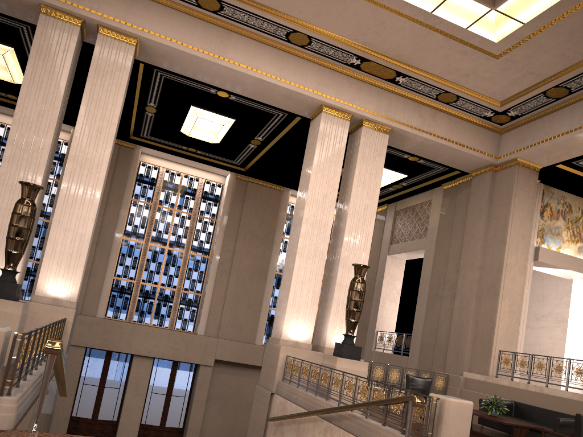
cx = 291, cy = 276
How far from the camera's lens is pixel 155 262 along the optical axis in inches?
665

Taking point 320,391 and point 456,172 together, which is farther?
point 456,172

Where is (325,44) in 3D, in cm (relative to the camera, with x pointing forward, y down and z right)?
(1040, -481, 71)

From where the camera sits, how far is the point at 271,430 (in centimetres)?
980

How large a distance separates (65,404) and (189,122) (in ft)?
29.5

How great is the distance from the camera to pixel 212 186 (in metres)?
17.7

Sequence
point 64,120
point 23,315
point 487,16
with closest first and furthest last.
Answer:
point 23,315 → point 487,16 → point 64,120

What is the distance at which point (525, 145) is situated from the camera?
38.7 feet

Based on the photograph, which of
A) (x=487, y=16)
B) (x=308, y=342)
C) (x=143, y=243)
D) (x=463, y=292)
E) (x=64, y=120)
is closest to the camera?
(x=487, y=16)

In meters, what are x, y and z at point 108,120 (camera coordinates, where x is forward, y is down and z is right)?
(9.58, -2.96, -3.49)

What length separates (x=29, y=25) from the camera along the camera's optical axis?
10.4m

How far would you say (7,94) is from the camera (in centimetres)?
1432

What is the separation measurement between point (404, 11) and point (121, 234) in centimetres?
1075

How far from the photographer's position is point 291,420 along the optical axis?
898 cm

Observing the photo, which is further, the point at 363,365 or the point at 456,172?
the point at 456,172

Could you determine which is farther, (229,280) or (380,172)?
(229,280)

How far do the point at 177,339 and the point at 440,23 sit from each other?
452 inches

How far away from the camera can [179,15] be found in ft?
32.8

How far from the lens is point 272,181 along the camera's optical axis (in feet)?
57.4

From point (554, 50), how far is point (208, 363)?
1250 cm

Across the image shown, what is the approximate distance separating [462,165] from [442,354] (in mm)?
4978

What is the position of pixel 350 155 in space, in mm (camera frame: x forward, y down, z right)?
(11807, -2850, 1401)

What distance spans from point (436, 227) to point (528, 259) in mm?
2718
